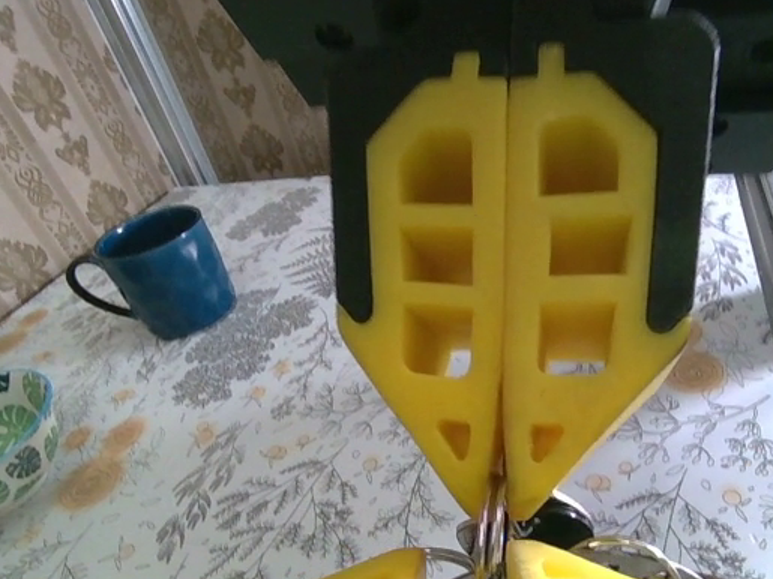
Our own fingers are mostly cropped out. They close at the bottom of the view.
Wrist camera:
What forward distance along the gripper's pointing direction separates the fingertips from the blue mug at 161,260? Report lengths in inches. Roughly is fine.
Around 15 inches to go.
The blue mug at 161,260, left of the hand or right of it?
I'm going with left.
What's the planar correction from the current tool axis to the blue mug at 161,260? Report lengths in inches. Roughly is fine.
You'd move 9 inches to the left and 2 inches down.
